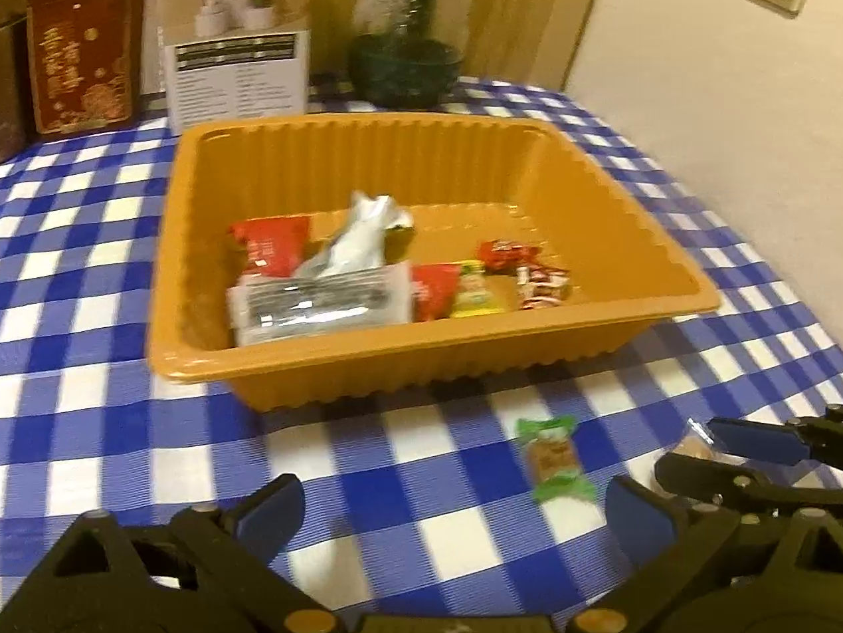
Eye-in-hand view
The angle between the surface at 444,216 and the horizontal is 5°.
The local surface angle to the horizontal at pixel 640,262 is 76°.
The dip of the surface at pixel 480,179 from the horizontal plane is 74°.
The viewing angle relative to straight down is 46°.
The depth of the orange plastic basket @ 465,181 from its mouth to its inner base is 6.4 cm.
